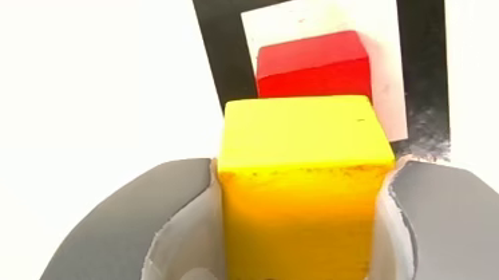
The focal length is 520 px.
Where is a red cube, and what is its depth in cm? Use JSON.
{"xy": [327, 64], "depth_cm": 18.2}
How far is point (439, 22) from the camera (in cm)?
20.9
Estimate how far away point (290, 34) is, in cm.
21.7
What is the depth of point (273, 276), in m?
0.120
